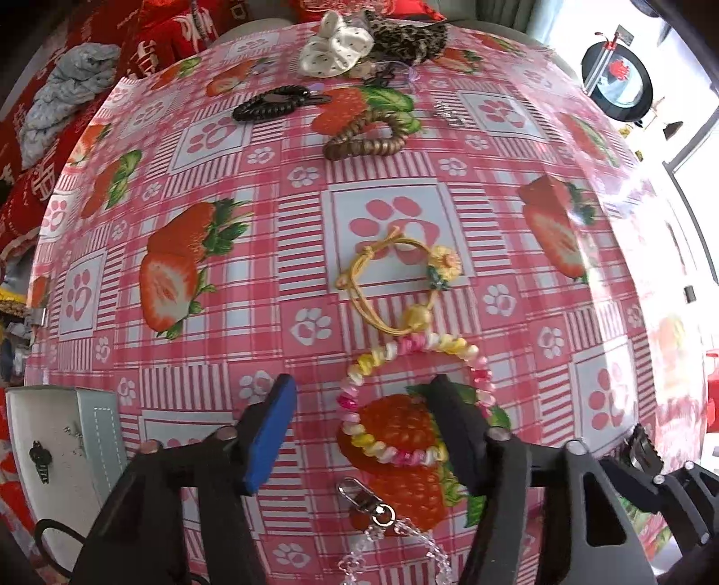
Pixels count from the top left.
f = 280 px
Prompt: With pixel (330, 431) as zero, what's the depth of pixel (494, 207) (inches)?
Response: About 1.3 in.

Prompt: Which is closest to the camera between the worktop at (516, 315) and pixel (283, 396)?
Response: Pixel (283, 396).

Prompt: Tell me how far into the scene pixel (244, 218) sits, measured from the camera. (in inches)
Response: About 5.8 in.

Prompt: Tell me the distance from the viewpoint to pixel (301, 77). (in inches)
Response: About 7.6 in.

Prompt: Let me check the distance from pixel (494, 207) to the worktop at (516, 315). (in inches)
Response: About 2.7 in.

Prompt: What is the depth value of pixel (430, 258) (inches)?
Response: About 5.2 in.

Prompt: Distance from camera to pixel (312, 343): does it exceed 3 in? (Y/N)
Response: Y.

